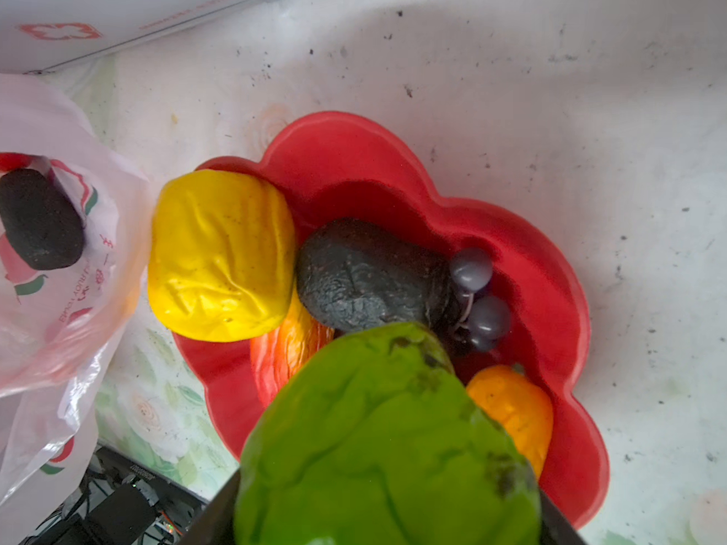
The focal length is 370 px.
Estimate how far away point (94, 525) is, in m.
0.427
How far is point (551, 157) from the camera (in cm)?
16.1
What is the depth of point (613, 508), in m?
0.209
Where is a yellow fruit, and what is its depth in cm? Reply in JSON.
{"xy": [222, 227], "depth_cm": 15.4}
